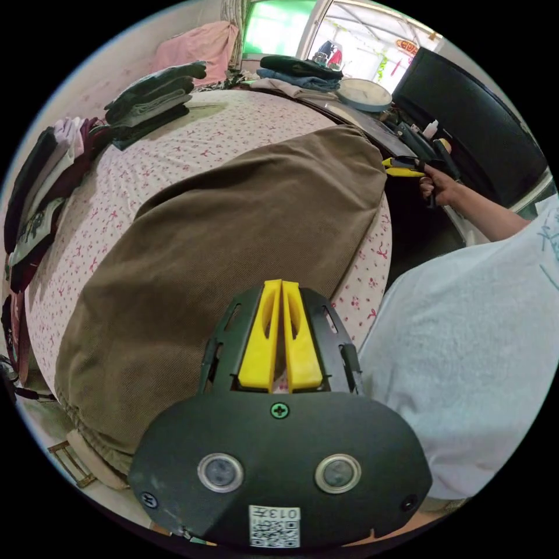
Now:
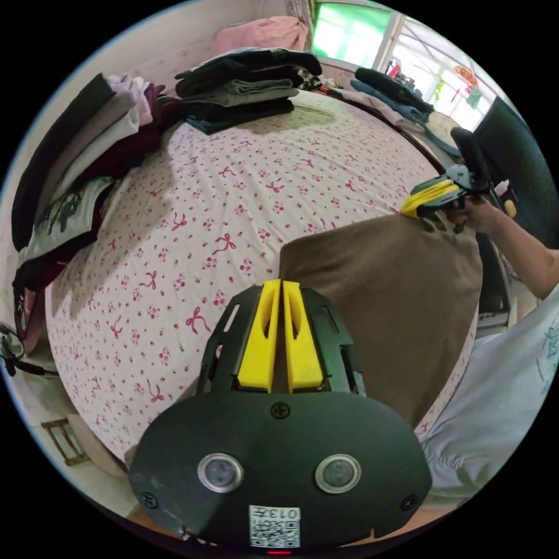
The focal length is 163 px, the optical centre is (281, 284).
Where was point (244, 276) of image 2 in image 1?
[118, 231]
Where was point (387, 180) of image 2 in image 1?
[249, 139]
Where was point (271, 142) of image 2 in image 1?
[158, 143]
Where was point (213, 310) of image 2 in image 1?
[101, 256]
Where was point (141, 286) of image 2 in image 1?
[73, 257]
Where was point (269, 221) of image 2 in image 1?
[137, 195]
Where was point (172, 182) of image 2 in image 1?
[95, 190]
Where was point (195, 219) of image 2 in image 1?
[102, 208]
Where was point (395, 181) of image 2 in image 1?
[259, 138]
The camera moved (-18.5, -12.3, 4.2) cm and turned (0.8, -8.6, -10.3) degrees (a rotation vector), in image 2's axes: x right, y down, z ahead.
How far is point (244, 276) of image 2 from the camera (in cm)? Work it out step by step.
In image 1: (118, 231)
Lens distortion: too large to triangulate
Estimated depth ~ 18.0 cm
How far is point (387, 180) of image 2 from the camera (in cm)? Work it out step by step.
In image 1: (249, 139)
Lens distortion: too large to triangulate
Estimated depth ~ 25.1 cm
